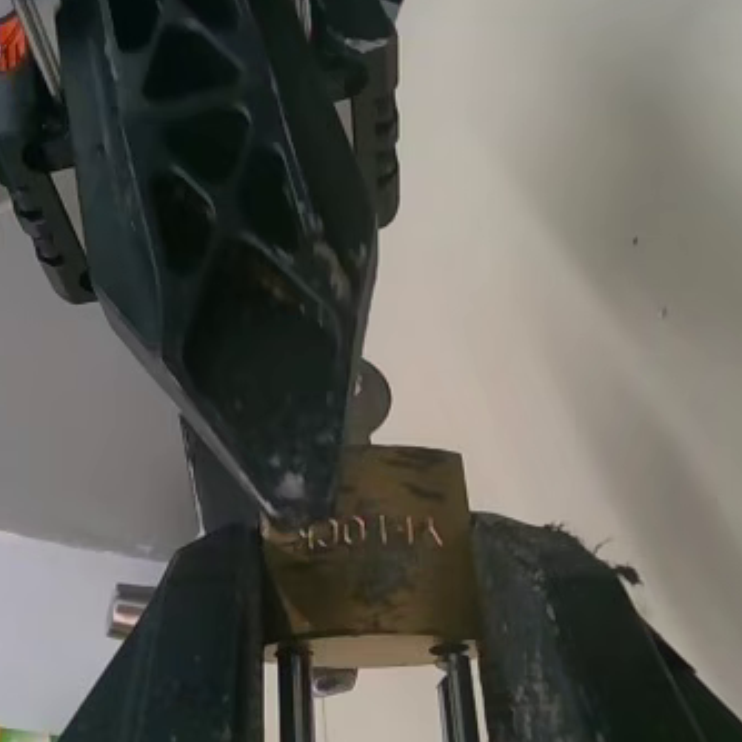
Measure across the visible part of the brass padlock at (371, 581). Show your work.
Actual span ≈ 2.4 cm
Endpoints: (359, 448), (379, 664)
Span in pixels = √((379 - 359)² + (664 - 448)²) = 217 px
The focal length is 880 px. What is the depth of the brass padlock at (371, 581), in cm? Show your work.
Distance from the camera = focal length × actual span / span in pixels = 880 × 2.4 / 217 = 9.7 cm
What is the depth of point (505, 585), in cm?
8.5
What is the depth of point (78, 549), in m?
0.81
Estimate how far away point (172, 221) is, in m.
0.08
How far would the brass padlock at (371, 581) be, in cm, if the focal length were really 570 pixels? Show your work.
Distance from the camera = focal length × actual span / span in pixels = 570 × 2.4 / 217 = 6.3 cm
